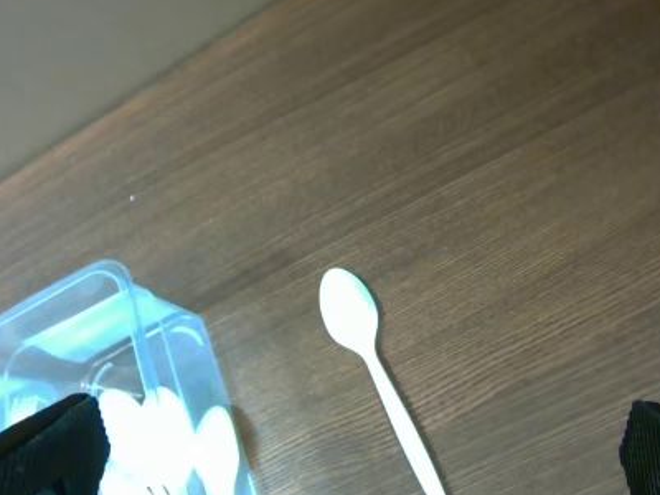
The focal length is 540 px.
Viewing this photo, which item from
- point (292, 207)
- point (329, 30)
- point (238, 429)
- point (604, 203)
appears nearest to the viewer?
point (604, 203)

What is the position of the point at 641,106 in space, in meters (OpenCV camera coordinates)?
(0.214, -0.097, 0.350)

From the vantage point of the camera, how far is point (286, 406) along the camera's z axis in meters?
0.368

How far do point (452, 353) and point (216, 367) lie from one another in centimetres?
16.9

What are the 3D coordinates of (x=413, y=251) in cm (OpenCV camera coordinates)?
(5.9, 0.3, 37.2)

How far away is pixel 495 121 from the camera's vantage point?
38.2 cm

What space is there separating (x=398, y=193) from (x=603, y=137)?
14.6 centimetres

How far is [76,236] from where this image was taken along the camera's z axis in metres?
0.480

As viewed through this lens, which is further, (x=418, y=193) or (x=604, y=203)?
(x=418, y=193)

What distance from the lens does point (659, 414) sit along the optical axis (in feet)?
0.272

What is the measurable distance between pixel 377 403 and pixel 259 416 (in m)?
0.083

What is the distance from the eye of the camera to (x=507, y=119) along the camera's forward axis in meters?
0.380

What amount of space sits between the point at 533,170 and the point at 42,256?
0.417 meters

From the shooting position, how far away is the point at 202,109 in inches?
18.87

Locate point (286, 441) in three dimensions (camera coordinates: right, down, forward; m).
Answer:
(-0.028, 0.128, 0.360)

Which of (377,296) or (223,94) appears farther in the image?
(223,94)

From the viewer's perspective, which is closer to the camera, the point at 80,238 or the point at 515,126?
the point at 515,126

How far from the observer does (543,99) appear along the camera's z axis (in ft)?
1.229

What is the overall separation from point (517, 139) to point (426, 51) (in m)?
0.110

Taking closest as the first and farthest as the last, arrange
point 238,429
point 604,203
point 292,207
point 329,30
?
point 604,203 → point 238,429 → point 292,207 → point 329,30

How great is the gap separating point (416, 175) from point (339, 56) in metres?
0.136

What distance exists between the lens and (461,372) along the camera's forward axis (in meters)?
0.336

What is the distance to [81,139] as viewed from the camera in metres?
0.517
